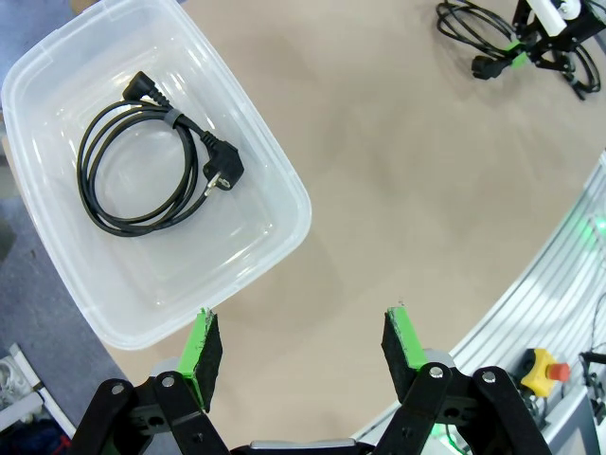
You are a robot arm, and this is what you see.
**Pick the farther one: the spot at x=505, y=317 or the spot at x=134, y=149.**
spot at x=505, y=317

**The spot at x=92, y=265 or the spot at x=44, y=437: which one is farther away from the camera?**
spot at x=44, y=437

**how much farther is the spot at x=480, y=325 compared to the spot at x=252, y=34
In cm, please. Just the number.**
16.7

